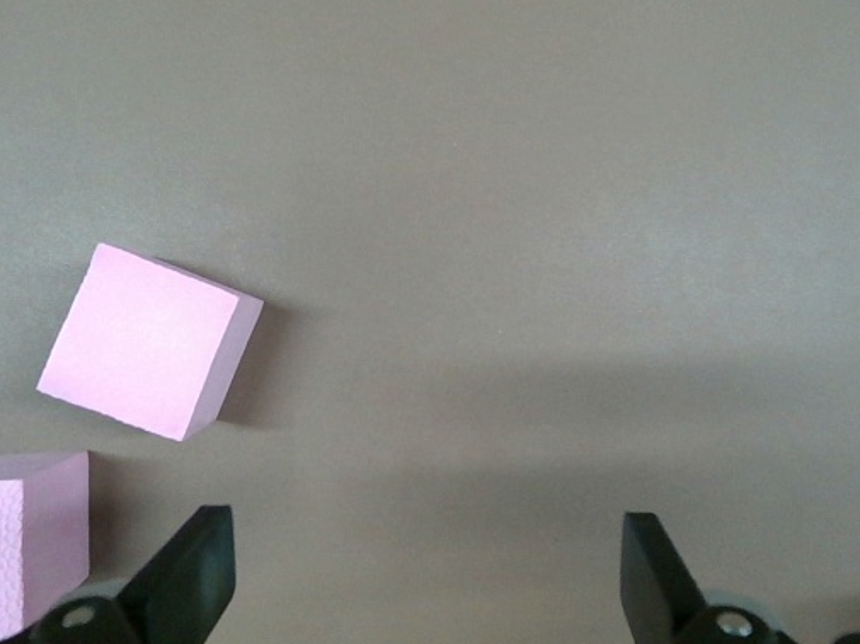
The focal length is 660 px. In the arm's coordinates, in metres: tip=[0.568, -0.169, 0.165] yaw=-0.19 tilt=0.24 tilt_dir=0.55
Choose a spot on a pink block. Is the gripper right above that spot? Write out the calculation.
Pink block: pixel (152, 339)
Going straight down, the gripper lands at: (392, 444)
Offset right in the image ≈ -0.096 m
Offset up in the image ≈ 0.054 m
Image right, in the arm's axes = (cos(yaw), sin(yaw)) = (cos(-0.19), sin(-0.19)) = (0.982, -0.189)
Image up, in the arm's axes = (-sin(yaw), cos(yaw)) = (0.189, 0.982)
Move = offset right · image right + offset up · image up = -0.096 · (0.982, -0.189) + 0.054 · (0.189, 0.982) = (-0.084, 0.071) m
Goal = tip + move = (0.568, -0.169) + (-0.084, 0.071) = (0.484, -0.098) m
Length of the move = √((-0.084)² + 0.071²) = 0.110 m
Lined up (within 0.02 m)? 0.110 ≥ 0.02, so no
